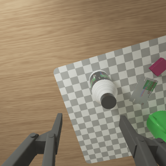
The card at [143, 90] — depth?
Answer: 43.2 cm
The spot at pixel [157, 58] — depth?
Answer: 40.1 cm
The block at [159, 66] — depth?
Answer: 39.2 cm
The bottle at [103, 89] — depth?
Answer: 29.7 cm
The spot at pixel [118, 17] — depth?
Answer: 36.2 cm
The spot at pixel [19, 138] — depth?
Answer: 48.5 cm
